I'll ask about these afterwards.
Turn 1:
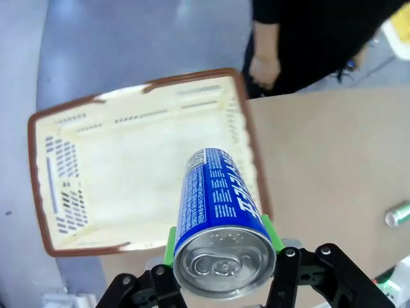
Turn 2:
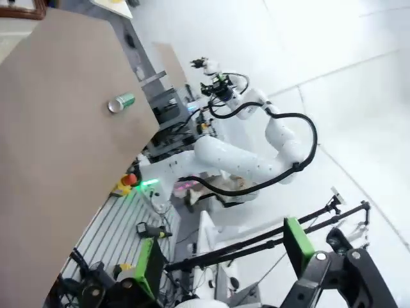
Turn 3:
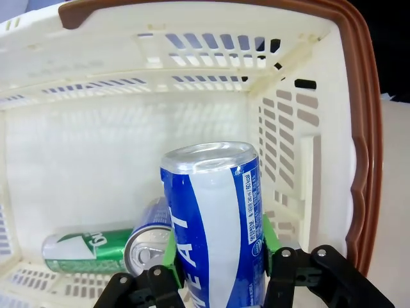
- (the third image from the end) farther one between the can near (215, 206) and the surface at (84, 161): surface at (84, 161)
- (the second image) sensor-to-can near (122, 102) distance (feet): 2
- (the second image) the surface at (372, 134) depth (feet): 11
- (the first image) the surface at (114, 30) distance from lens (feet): 5
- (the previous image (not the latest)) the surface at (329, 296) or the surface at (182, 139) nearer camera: surface at (329, 296)
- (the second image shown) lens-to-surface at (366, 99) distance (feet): 12
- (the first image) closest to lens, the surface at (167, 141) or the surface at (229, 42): surface at (167, 141)
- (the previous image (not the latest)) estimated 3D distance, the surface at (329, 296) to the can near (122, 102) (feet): 7
